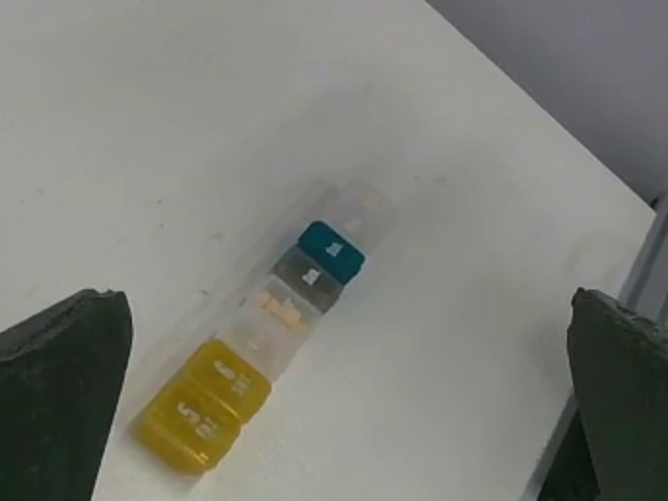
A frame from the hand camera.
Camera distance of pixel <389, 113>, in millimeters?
600 millimeters
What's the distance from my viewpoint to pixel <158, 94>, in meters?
0.492 meters
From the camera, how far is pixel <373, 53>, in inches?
25.1 inches
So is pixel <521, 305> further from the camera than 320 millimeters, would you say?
Yes
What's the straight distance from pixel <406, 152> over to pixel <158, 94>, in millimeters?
194 millimeters
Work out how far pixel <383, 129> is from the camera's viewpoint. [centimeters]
58.6 centimeters
